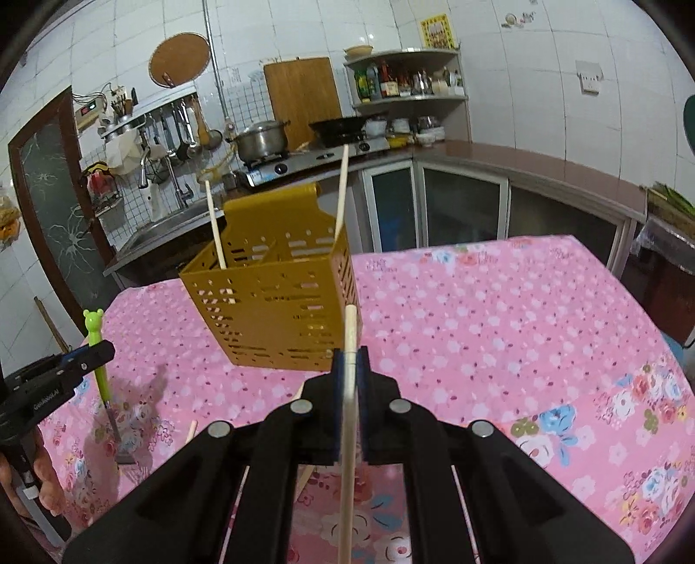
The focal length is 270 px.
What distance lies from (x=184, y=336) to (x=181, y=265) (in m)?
0.829

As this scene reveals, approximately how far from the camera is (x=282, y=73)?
118.5 cm

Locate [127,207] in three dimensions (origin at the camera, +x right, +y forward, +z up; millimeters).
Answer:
(-1285, 1110, 451)

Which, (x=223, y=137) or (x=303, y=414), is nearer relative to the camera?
(x=303, y=414)

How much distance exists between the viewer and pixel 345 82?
1.400 m

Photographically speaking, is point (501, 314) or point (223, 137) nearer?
point (501, 314)

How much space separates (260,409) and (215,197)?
1.285m

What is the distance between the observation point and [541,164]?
2.763 ft

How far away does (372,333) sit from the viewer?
0.984 feet

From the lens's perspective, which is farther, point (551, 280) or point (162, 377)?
point (551, 280)

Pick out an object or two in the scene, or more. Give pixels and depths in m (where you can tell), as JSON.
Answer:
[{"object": "wooden chopstick", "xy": [349, 412]}, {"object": "gold slotted utensil holder", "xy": [278, 304], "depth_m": 0.220}]

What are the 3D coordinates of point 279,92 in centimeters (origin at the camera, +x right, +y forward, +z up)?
(-41.0, 124.1, 113.7)

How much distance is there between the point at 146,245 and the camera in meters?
0.825

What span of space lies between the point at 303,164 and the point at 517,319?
105.4cm

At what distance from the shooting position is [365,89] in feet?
4.620

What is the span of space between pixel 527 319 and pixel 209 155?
159.1 cm

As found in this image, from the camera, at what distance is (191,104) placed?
1.010m

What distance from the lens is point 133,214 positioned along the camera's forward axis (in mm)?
1148
